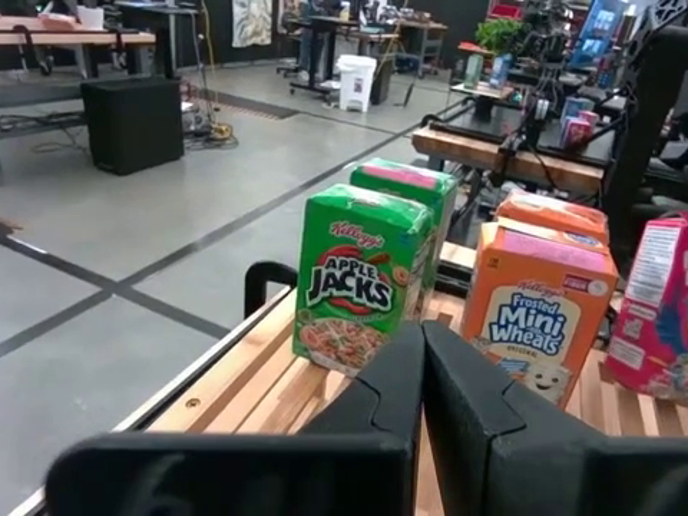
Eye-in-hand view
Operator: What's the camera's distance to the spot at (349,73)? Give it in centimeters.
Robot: 514.9
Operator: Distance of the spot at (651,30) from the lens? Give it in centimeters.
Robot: 48.4
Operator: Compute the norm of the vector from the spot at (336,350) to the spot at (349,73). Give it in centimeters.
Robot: 526.9
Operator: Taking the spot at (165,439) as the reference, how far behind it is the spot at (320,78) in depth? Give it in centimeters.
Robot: 574.7
